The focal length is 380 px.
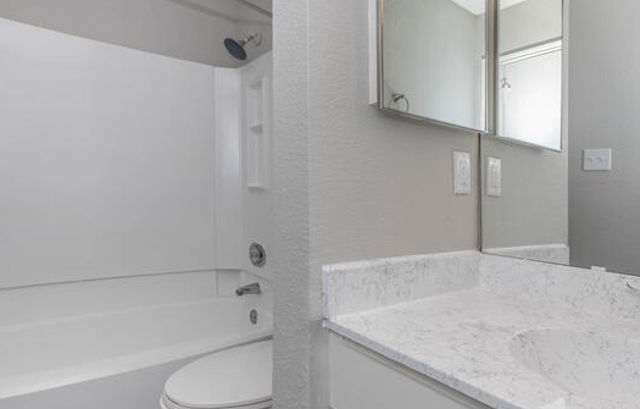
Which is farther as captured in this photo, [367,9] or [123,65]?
[123,65]

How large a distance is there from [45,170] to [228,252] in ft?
3.35

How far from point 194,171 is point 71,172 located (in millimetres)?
615

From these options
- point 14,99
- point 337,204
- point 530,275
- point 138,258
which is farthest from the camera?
point 138,258

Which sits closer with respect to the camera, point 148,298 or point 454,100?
point 454,100

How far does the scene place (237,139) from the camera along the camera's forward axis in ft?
7.72

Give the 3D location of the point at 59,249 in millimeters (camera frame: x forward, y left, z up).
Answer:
(1888, 1299, -225)

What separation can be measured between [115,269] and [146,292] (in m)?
0.22

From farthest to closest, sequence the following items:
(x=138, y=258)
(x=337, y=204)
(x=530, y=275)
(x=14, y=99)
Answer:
(x=138, y=258)
(x=14, y=99)
(x=530, y=275)
(x=337, y=204)

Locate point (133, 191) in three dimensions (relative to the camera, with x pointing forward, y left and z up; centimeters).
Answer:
(208, 102, 7)

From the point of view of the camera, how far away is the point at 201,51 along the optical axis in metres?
2.46

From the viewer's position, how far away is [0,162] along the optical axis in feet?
5.74

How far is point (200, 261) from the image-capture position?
2.28 metres

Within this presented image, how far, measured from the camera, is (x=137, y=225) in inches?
82.3

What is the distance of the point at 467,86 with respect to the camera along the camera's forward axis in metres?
1.07

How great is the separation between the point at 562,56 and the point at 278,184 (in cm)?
78

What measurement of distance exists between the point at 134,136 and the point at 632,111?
6.97ft

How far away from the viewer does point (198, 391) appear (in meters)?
1.21

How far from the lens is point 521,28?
1.07 metres

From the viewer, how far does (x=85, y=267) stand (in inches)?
76.8

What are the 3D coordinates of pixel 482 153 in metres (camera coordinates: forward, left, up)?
(1.12, -0.49, 0.15)

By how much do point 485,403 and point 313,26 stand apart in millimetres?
741

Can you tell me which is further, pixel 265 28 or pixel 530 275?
pixel 265 28
